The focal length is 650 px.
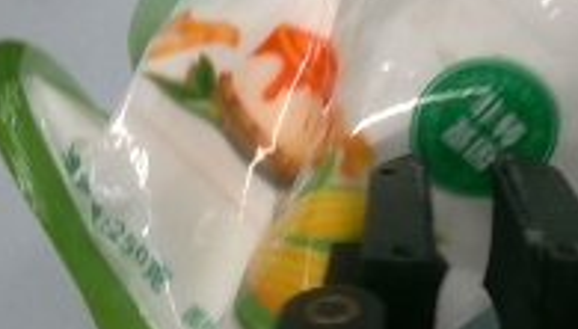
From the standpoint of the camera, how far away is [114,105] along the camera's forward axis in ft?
0.63

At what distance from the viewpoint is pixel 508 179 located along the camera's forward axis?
90 mm

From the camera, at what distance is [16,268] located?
0.613ft

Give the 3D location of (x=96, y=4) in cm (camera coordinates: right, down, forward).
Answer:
(-5.5, -4.7, 20.9)

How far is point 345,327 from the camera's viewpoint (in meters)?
0.07

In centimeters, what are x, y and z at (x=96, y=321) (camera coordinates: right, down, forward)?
(-4.5, 3.8, 16.7)

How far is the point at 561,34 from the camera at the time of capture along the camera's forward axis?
102mm

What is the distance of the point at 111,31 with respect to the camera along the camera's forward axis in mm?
203

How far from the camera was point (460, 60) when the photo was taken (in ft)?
0.35

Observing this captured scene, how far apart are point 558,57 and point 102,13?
0.480ft

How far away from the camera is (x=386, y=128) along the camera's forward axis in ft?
0.36

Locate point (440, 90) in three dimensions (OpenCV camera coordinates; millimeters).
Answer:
(25, -12, 105)

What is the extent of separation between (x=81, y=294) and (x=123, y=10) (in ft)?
0.27

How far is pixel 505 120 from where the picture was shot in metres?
0.10
